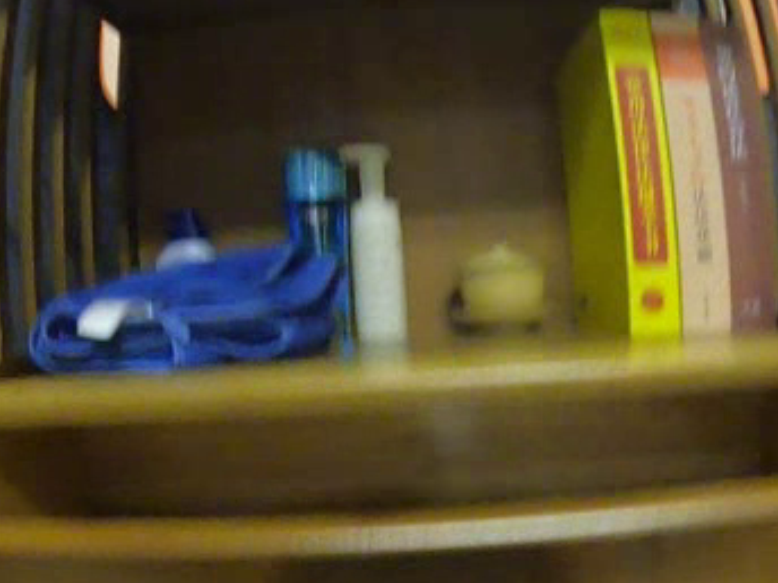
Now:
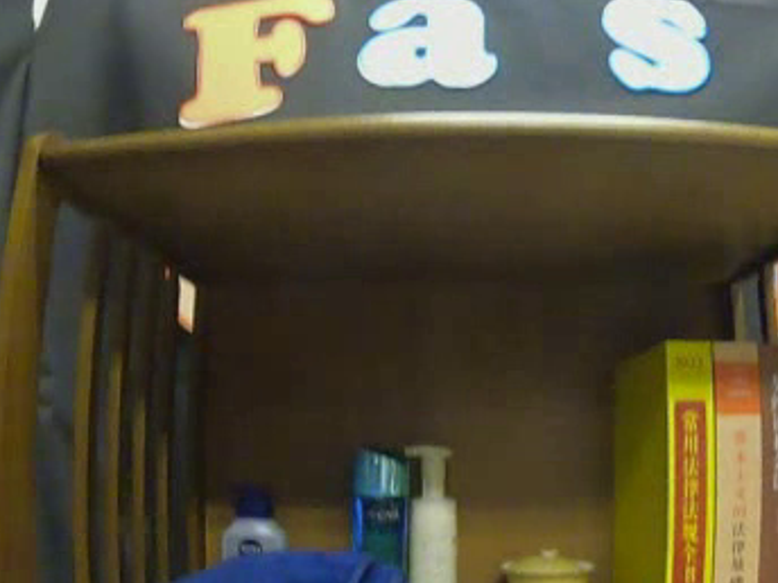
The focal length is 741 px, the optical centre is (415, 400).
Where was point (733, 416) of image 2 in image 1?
[680, 83]
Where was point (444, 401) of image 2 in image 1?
[381, 126]
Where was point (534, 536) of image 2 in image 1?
[484, 239]
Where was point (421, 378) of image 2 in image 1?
[356, 105]
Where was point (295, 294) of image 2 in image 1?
[219, 36]
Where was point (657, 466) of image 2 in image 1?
[604, 139]
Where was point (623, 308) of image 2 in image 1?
[557, 22]
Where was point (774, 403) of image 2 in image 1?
[722, 72]
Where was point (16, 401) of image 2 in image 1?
out of view
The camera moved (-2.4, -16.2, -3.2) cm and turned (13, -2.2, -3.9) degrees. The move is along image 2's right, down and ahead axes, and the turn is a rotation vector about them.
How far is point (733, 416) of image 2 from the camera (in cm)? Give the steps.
Same point in image 1: (680, 83)
Lens distortion: too large to triangulate
Estimated depth ≈ 59.3 cm
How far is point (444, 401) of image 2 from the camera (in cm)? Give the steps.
Same point in image 1: (381, 126)
Lens distortion: too large to triangulate
Estimated depth ≈ 80.3 cm
